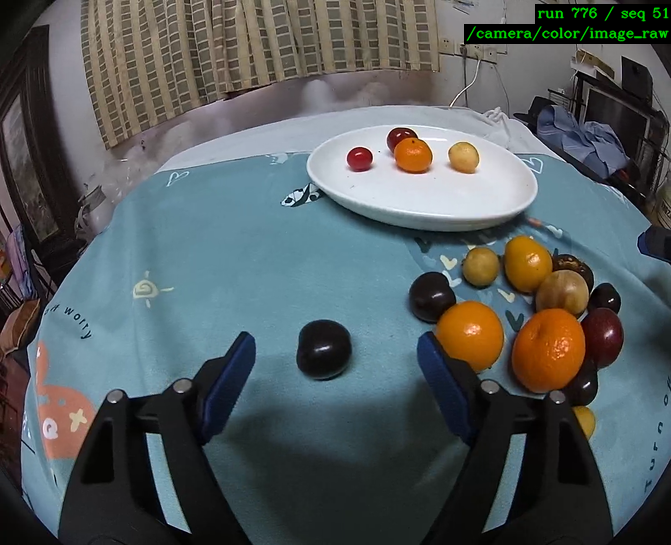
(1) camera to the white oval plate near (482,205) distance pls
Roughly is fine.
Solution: 0.22 metres
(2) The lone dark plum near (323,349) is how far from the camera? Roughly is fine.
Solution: 0.12 metres
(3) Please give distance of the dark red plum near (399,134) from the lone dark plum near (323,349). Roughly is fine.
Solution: 0.28 metres
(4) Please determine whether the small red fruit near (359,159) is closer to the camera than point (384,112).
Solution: Yes
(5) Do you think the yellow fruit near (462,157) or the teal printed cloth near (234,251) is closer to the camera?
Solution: The teal printed cloth
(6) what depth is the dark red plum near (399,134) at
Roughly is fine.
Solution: 0.29 metres
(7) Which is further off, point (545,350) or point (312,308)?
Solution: Point (312,308)
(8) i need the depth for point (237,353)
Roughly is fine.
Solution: 0.09 metres
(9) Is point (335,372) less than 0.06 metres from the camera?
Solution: No
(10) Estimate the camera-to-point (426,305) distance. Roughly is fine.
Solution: 0.14 metres
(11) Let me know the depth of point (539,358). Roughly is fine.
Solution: 0.09 metres
